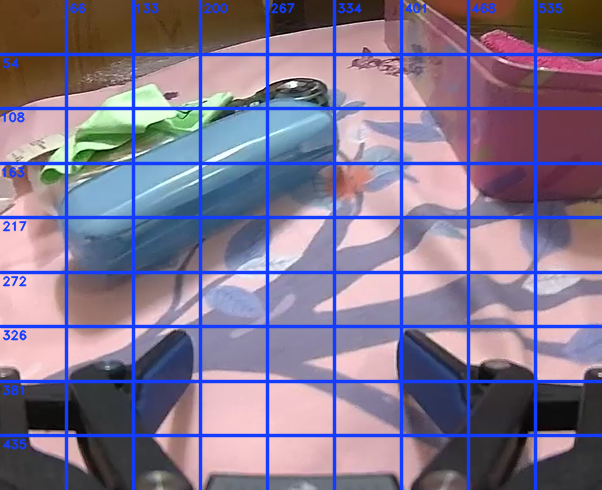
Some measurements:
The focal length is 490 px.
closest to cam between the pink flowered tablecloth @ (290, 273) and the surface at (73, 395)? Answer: the surface at (73, 395)
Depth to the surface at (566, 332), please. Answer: 163 mm
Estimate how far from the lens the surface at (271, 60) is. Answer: 412 mm
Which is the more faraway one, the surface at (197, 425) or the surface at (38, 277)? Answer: the surface at (38, 277)
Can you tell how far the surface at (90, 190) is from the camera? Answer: 196 mm
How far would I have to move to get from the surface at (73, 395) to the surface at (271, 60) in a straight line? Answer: 381 mm
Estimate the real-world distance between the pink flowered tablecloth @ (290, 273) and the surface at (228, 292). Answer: 26 mm
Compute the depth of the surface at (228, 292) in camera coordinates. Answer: 193 mm
